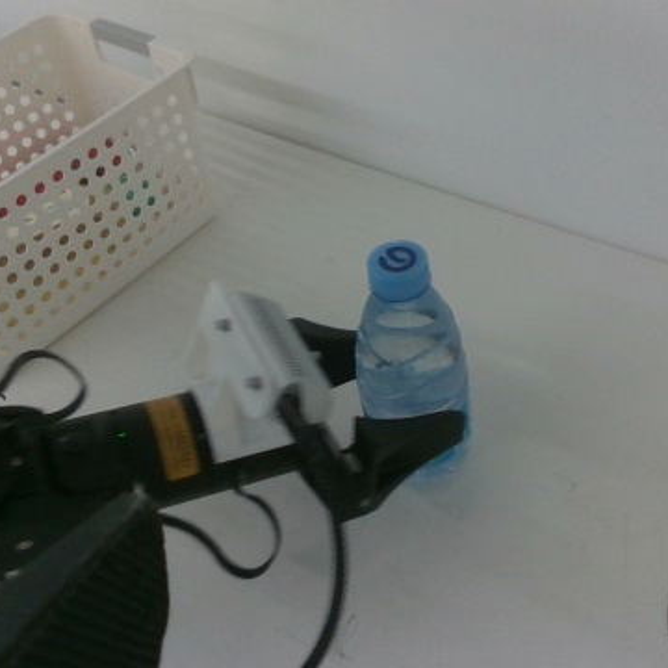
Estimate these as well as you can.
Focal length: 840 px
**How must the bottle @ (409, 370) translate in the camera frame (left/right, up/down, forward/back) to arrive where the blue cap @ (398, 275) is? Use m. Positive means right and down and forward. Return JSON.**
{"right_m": -0.007, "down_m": -0.047, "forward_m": -0.037}

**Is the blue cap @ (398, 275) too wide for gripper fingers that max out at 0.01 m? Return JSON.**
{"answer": true}

